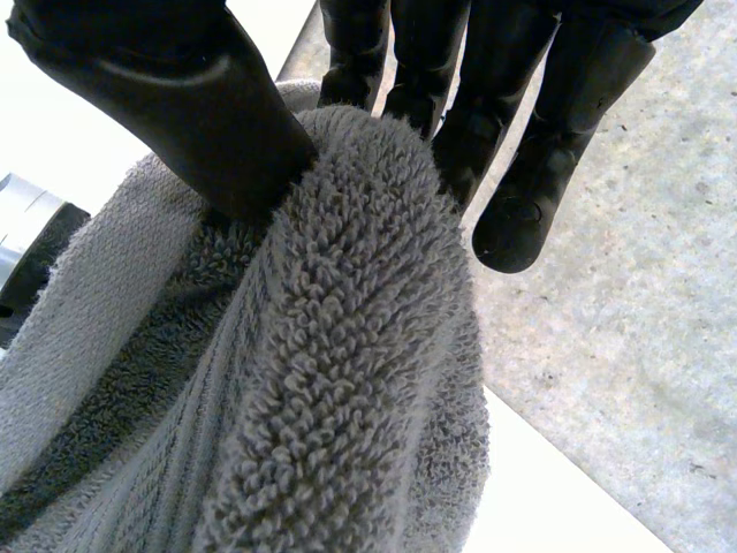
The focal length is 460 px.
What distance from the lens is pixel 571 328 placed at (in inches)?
26.01

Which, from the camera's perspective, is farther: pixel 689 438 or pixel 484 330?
pixel 484 330

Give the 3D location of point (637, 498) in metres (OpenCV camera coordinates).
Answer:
(0.371, 0.307, 0.611)

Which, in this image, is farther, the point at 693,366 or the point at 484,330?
the point at 484,330

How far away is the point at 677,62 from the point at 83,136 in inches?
34.50

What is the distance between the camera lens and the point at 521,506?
491 millimetres

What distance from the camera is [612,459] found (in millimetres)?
628

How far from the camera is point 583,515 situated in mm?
542

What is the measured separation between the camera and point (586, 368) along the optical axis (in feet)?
2.130

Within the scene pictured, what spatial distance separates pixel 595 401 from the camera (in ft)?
2.105

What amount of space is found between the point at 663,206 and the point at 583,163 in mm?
123

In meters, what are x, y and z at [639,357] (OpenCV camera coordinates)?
(0.376, 0.116, 0.615)

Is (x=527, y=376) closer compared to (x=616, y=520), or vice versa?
(x=616, y=520)

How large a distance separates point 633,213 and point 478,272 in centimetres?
23.5

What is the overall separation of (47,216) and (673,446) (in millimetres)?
720

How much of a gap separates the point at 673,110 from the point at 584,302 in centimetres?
28.3

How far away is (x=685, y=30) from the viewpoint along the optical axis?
59.9cm

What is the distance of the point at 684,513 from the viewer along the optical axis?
58.4 cm

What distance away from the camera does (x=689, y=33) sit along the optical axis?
1.956 feet

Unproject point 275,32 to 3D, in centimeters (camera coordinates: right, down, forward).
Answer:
(-17.7, -48.0, 90.3)

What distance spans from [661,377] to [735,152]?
0.302 m
